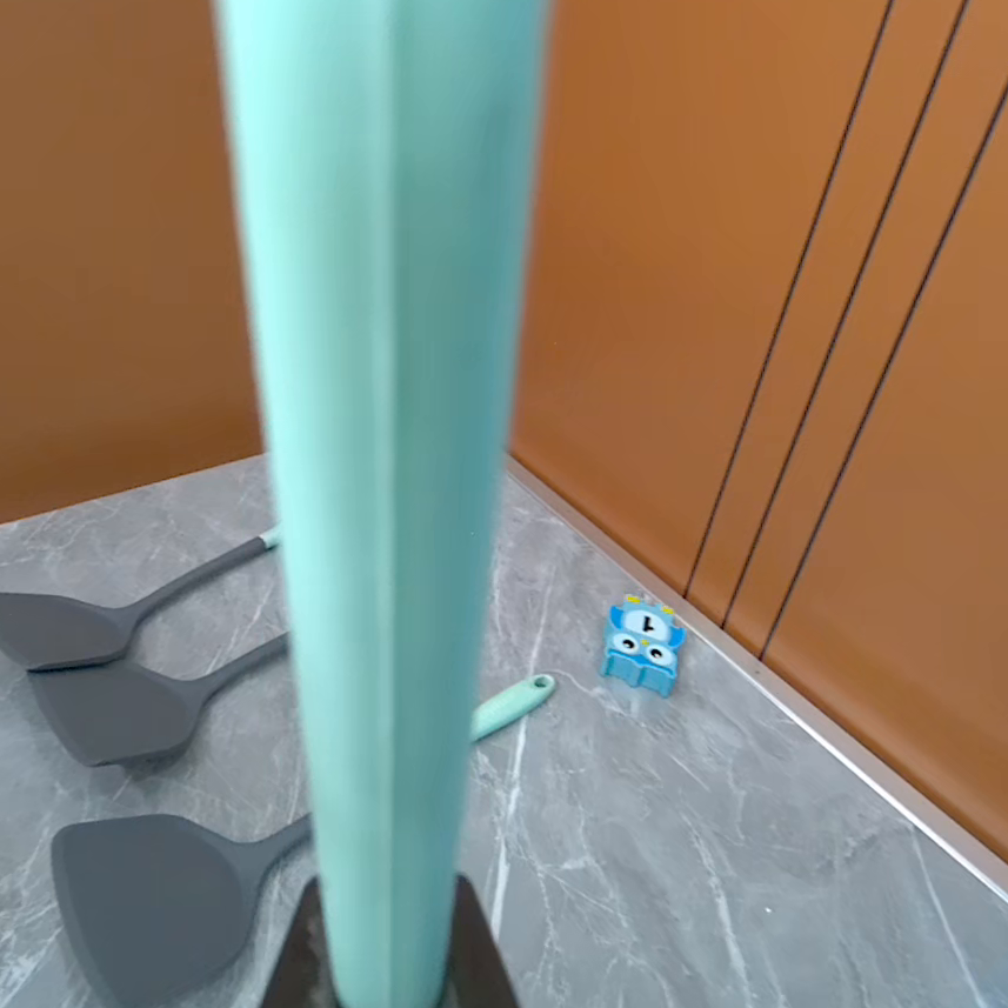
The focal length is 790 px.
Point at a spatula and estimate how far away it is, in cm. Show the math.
Location: (159, 886)
Endpoints: (177, 817), (197, 987)
Size in the image = √((197 - 177)² + (987 - 817)²) = 171 px
True size ≈ 8.1 cm
Distance from the camera = focal length · true size / size in the image = 790 · 8.1 / 171 = 37.4 cm
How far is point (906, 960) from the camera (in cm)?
40.8
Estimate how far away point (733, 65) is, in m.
0.514
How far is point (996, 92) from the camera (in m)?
0.402
